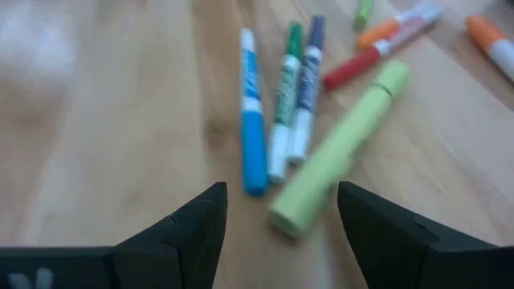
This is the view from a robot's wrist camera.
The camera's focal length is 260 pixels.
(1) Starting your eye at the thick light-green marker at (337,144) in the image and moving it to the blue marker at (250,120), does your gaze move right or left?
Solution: left
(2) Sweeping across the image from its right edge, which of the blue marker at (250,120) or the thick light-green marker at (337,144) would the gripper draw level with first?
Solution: the thick light-green marker
